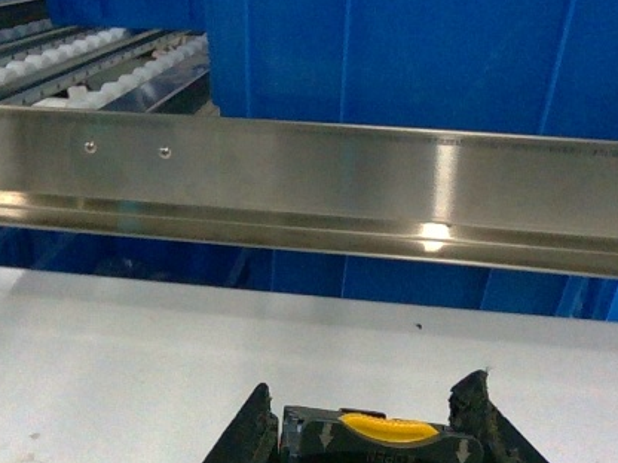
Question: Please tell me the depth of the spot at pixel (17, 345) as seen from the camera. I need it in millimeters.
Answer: approx. 480 mm

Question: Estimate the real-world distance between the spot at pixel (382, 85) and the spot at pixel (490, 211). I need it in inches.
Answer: approx. 4.5 in

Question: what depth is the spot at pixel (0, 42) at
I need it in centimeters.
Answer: approx. 84.6 cm

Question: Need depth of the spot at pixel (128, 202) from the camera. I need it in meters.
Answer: approx. 0.453 m

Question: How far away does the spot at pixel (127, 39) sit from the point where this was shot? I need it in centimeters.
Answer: approx. 88.0 cm

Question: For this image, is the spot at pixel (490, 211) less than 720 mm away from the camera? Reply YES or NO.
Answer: YES

